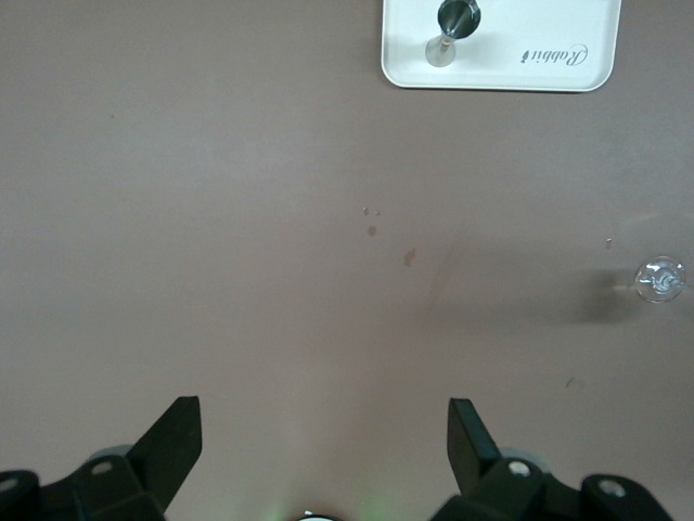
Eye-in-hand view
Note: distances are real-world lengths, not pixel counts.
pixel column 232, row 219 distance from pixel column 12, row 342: 41 centimeters
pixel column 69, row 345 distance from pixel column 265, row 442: 34 centimeters
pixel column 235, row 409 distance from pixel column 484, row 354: 40 centimeters
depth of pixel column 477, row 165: 59 centimeters
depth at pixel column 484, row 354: 64 centimeters
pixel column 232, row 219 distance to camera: 62 centimeters
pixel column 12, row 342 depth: 66 centimeters
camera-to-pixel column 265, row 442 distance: 67 centimeters
